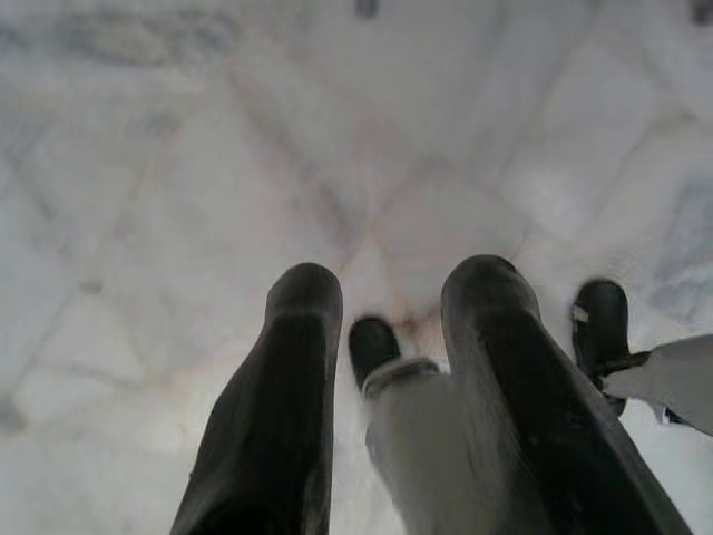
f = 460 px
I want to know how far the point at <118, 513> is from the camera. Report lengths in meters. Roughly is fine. 0.62 meters
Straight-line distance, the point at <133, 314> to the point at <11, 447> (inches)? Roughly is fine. 10 inches
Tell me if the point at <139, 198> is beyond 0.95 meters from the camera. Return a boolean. false
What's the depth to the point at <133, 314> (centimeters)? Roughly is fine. 61 centimeters
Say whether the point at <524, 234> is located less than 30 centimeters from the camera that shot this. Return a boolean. false
